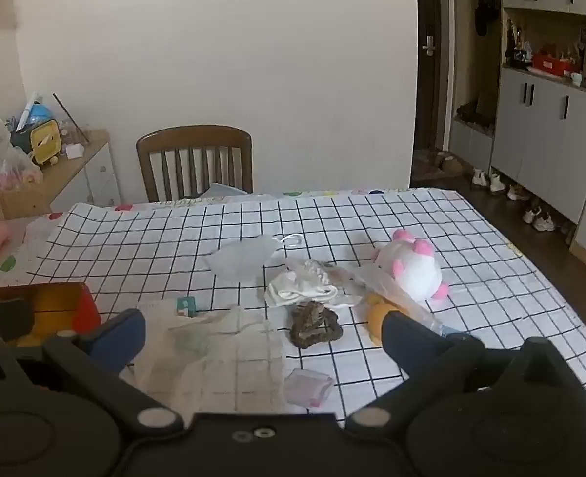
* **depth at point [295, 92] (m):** 1.34
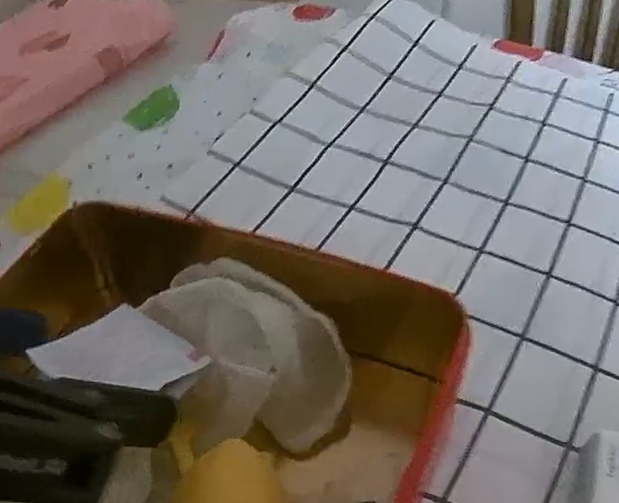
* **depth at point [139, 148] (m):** 0.44
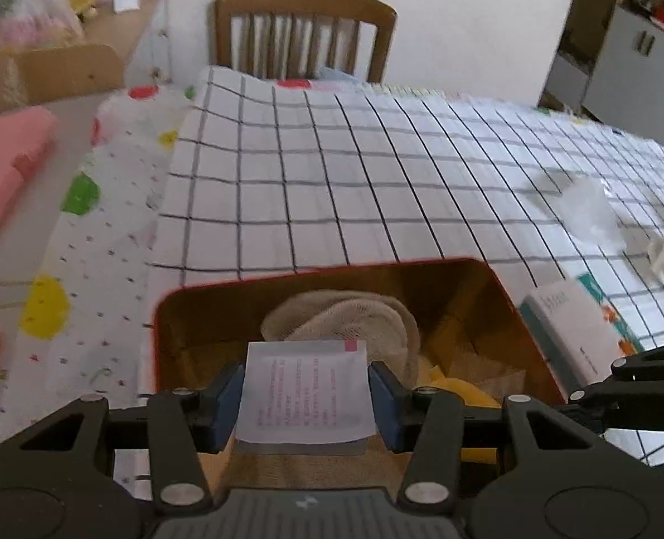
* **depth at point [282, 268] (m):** 0.29
